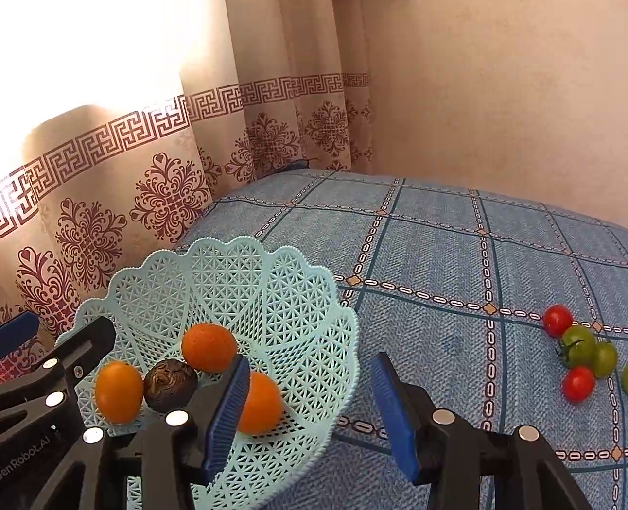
Quick one: pixel (459, 360) or pixel (431, 168), which is farther out from the camera? pixel (431, 168)
Next, the distance between pixel (57, 255) and pixel (373, 255). 31.8 cm
Range to pixel (57, 255)? 21.3 cm
what's the real distance pixel (337, 378) to pixel (459, 360) 10.5 cm
Is pixel (337, 378) further away from the camera than pixel (204, 280)? (Y/N) N
Can you see whether pixel (422, 129) or pixel (373, 255) is farther from the camera? pixel (422, 129)
Give me the direct distance from pixel (204, 280) to pixel (431, 168). 99.3 cm
